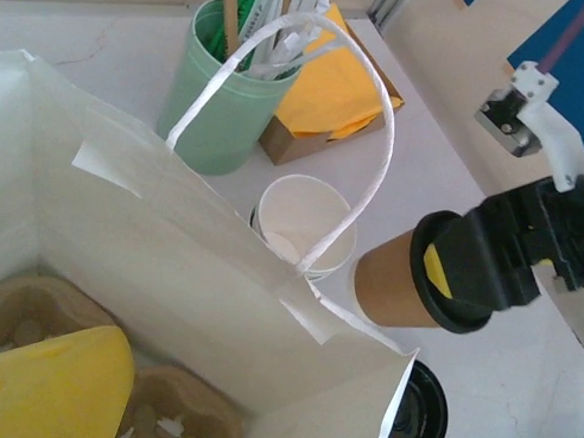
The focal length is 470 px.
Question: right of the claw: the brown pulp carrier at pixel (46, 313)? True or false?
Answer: false

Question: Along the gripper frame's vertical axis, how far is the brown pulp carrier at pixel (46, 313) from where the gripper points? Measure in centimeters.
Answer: 17.0 cm down

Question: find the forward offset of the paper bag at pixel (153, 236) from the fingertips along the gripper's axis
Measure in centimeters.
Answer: about 14.6 cm

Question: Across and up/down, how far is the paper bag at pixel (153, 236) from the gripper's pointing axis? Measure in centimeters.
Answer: 11.4 cm left and 6.9 cm down

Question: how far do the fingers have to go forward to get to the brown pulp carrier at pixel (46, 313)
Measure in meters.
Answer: about 0.195 m

